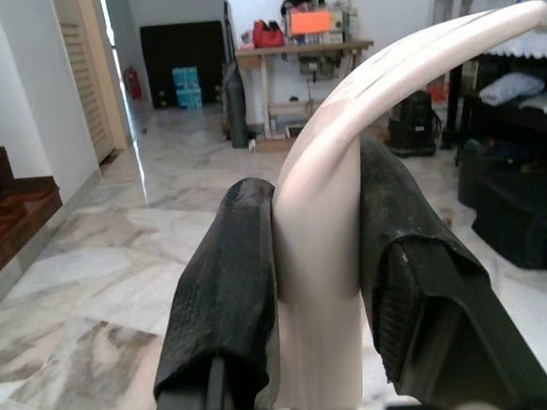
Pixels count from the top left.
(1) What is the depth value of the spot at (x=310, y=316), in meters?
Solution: 0.084 m
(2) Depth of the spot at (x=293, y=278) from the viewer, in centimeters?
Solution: 8.1 cm
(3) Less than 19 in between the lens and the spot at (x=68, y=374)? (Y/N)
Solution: N
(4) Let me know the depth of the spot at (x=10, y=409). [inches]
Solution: 37.6 in
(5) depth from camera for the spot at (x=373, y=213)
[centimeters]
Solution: 6.9 cm
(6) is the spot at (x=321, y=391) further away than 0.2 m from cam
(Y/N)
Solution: N
